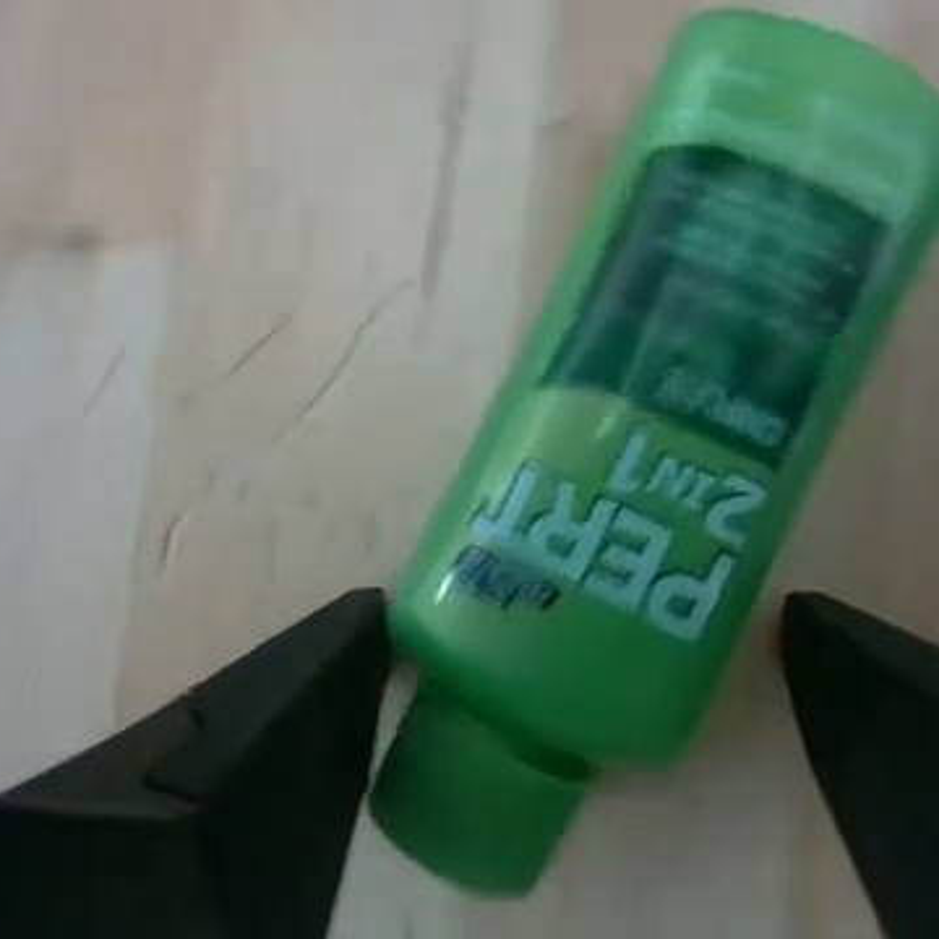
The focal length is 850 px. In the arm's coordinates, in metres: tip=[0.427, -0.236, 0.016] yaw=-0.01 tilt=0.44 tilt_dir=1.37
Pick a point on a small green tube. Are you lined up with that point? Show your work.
Small green tube: at (671, 457)
Where the gripper would land: (586, 623)
Error right in the picture ≈ 0.003 m
Error up in the picture ≈ 0.018 m
Picture right, in the arm's axes = (cos(yaw), sin(yaw)) = (cos(-0.01), sin(-0.01)) = (1.000, -0.010)
Picture up, in the arm's axes = (-sin(yaw), cos(yaw)) = (0.010, 1.000)
Move = error right × picture right + error up × picture up = 0.003 × (1.000, -0.010) + 0.018 × (0.010, 1.000) = (0.003, 0.018) m
Target = tip + move = (0.427, -0.236) + (0.003, 0.018) = (0.430, -0.218) m
Length of the move = √(0.003² + 0.018²) = 0.018 m
Lined up (within 0.02 m)? 0.018 < 0.02, so yes
